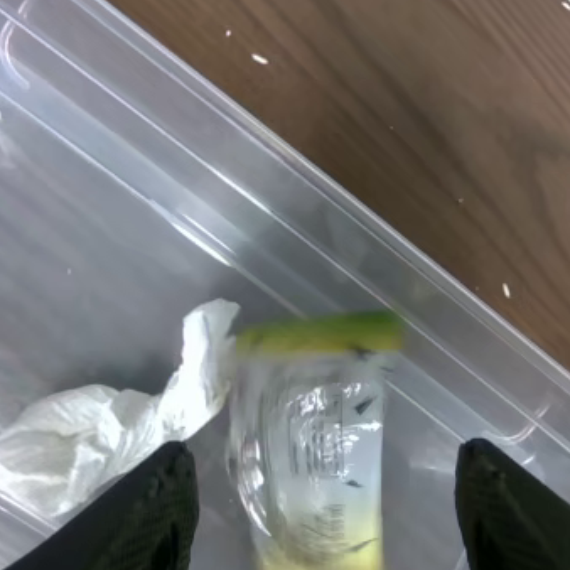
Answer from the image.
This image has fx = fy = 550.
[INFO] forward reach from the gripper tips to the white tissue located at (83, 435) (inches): 2.4
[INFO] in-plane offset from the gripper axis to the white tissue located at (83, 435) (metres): left 0.075, down 0.049
